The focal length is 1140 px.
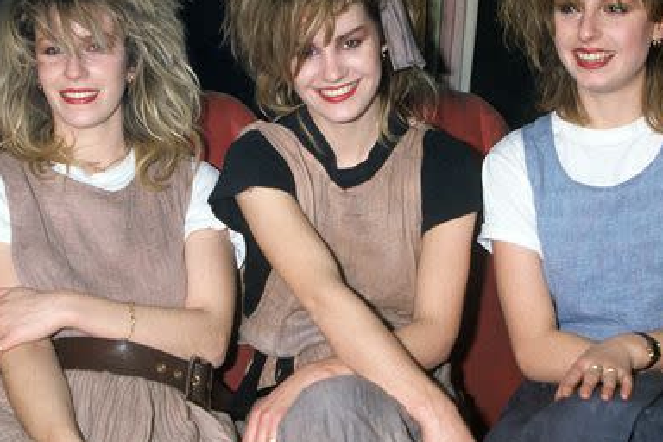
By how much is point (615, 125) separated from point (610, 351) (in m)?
0.54

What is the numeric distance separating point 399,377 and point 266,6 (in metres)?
0.77

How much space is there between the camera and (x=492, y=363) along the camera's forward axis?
8.80ft

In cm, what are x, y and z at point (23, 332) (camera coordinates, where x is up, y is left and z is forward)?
(-20, 56, 207)

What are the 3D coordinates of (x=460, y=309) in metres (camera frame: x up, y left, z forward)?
(-0.18, -0.25, 2.24)

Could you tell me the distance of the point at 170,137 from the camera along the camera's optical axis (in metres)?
2.40

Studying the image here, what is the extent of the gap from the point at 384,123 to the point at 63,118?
2.14 feet

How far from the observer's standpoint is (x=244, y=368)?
259 cm

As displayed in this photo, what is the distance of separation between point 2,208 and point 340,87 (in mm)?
699

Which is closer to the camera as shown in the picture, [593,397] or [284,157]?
[593,397]

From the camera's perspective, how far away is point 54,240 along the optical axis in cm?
225

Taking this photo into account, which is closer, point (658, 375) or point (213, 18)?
point (658, 375)

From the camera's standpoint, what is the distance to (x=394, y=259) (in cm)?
229

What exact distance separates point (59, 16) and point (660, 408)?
136cm

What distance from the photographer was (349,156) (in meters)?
2.32

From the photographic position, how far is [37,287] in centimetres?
220

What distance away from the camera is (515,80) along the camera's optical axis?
3421 mm

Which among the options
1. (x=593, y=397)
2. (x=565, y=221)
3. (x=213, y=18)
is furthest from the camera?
(x=213, y=18)

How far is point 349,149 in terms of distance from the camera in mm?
2324

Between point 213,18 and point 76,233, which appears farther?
point 213,18

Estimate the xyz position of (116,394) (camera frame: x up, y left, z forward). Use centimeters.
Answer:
(-33, 40, 215)

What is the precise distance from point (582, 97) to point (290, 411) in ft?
3.01

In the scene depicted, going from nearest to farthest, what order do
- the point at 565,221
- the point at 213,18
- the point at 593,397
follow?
the point at 593,397, the point at 565,221, the point at 213,18
